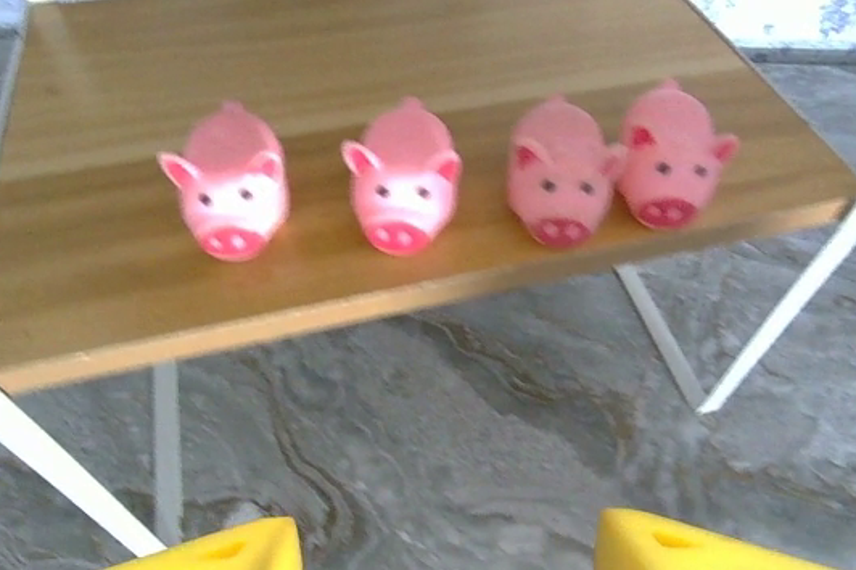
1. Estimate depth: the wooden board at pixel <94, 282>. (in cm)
18.4 centimetres.
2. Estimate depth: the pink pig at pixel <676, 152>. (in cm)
18.8 centimetres.
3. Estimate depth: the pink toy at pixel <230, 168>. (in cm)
17.7 centimetres.
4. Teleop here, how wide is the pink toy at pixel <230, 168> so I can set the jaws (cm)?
3.5 centimetres.
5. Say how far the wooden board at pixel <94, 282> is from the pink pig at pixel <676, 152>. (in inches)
7.0 inches.
